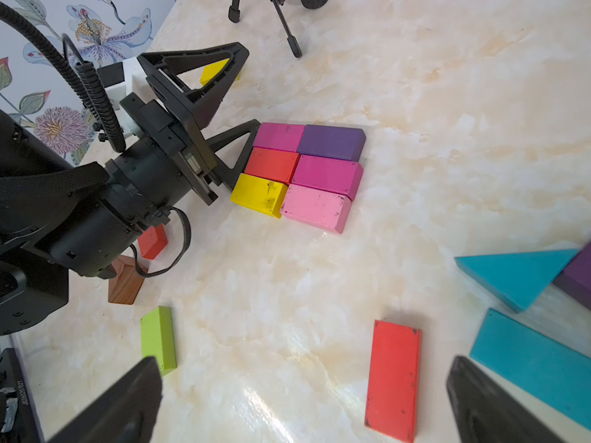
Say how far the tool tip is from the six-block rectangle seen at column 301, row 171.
0.200 meters

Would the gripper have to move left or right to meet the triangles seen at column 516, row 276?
right

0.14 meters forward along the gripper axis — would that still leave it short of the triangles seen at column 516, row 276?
no

